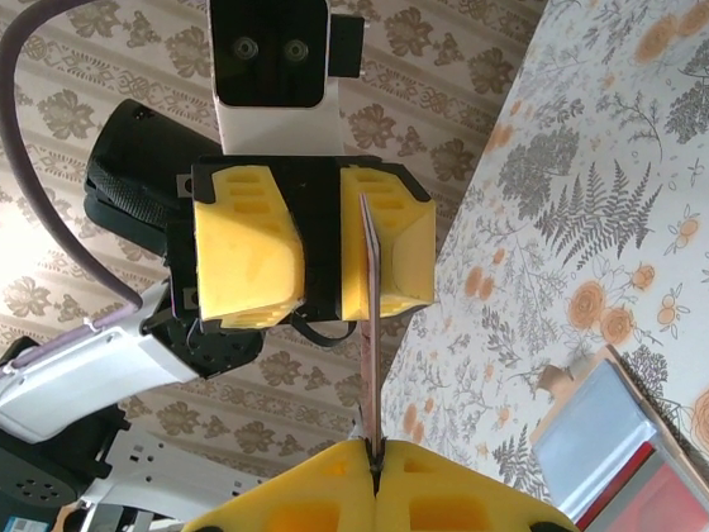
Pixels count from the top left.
[INFO] viewer distance to the spot at pixel (150, 199): 0.25 m
[INFO] the spot at pixel (389, 464) z-depth: 0.08 m
[INFO] direct distance the spot at pixel (417, 454)–the spot at pixel (350, 229): 0.10 m
[INFO] lens-to-spot at pixel (417, 454) distance: 0.08 m
